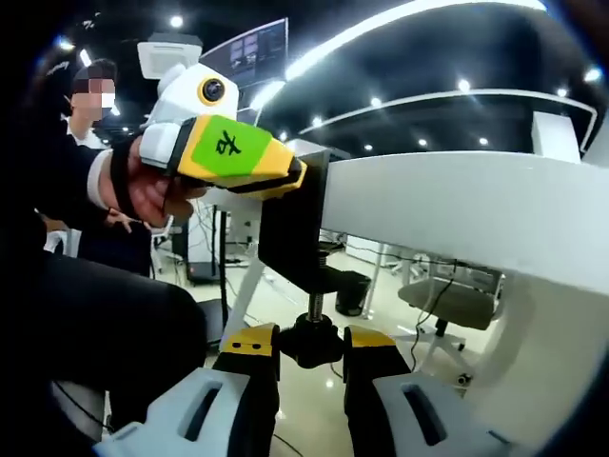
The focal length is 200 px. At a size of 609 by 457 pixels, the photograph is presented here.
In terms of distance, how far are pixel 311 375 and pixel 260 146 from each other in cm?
95.5

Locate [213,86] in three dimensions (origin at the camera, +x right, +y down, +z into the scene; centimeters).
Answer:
(-8.5, -12.1, 12.1)

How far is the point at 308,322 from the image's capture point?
101 millimetres

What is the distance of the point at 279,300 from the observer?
4.975 feet

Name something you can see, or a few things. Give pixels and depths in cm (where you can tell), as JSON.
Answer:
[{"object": "white desk", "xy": [457, 204], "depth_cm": 3.6}, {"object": "person", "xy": [67, 166]}, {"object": "dark-clothed leg", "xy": [105, 333]}, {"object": "black clamp fixture", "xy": [289, 237], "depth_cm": 8.3}]

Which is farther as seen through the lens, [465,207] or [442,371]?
[442,371]

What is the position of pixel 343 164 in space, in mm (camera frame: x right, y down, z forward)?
(10, -22, 63)

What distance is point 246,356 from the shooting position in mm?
68

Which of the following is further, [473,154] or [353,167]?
[353,167]

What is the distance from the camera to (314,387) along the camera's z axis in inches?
25.51

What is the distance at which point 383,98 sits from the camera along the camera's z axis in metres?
2.76

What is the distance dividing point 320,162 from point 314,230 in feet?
0.08

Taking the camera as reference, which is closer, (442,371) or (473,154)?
(473,154)

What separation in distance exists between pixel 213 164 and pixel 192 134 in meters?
0.02

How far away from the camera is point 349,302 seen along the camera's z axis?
4.533ft

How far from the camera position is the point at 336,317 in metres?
1.34

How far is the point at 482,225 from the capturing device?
3.1 centimetres

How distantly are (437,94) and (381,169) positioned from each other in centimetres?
338.7
